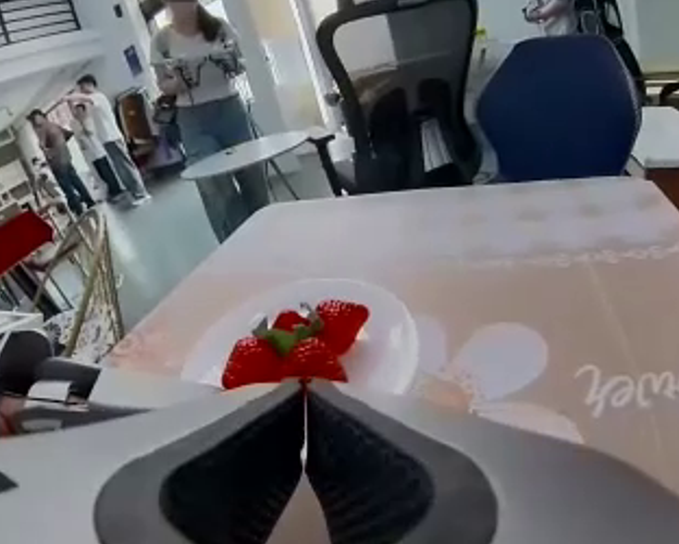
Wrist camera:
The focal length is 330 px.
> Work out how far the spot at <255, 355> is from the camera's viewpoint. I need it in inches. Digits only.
6.6
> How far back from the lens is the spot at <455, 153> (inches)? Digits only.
39.1
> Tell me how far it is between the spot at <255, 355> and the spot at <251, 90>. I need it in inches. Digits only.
119.7
